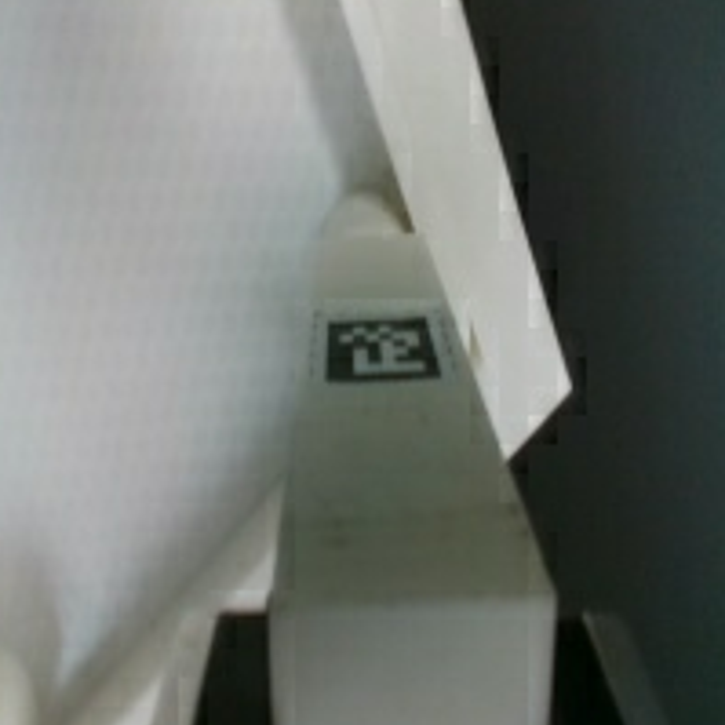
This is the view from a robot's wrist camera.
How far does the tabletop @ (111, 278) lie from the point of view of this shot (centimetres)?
18.7 centimetres
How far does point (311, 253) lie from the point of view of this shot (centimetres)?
18.9 centimetres
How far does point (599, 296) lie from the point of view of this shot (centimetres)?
20.1 centimetres
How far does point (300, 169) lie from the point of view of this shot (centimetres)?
18.4 centimetres
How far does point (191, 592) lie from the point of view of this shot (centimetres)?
20.1 centimetres
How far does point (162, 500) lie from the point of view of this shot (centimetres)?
20.2 centimetres
